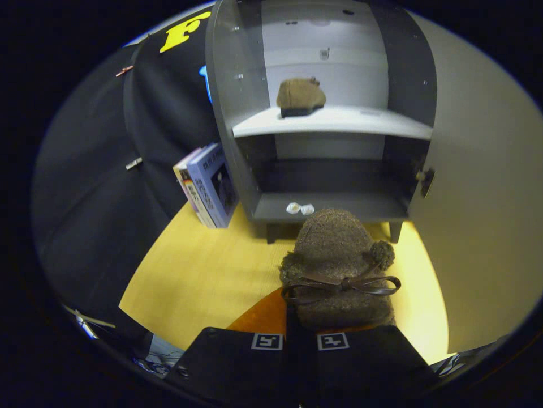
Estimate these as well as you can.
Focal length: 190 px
Estimate depth: point (311, 102). Measure in centimetres. Answer: around 26.0cm
Which of the two, point (409, 113) or the shoe cabinet at (229, 85), is further from the camera? Answer: point (409, 113)
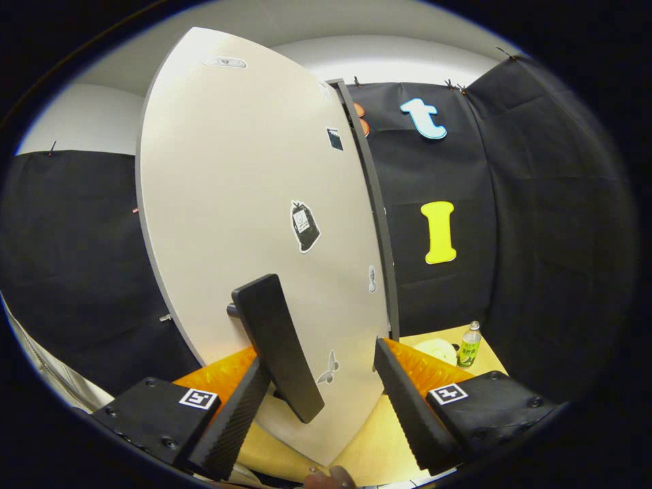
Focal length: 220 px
Estimate depth: the small green-labelled bottle at (469, 344). Measure in centimetres. Answer: around 47.7cm
Which of the two, point (358, 200) or point (479, 263), is further from the camera? Answer: point (479, 263)
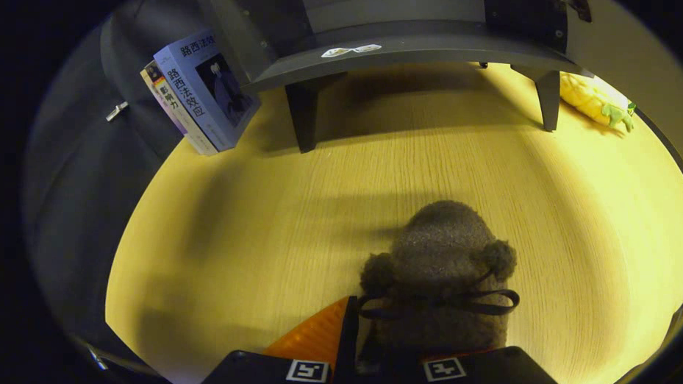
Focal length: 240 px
Estimate depth: point (201, 160). Measure in centimetres. Answer: around 36.4cm
Which of the two, the cabinet at (398, 40) or the wood table at (229, 238), is further from the camera? Answer: the wood table
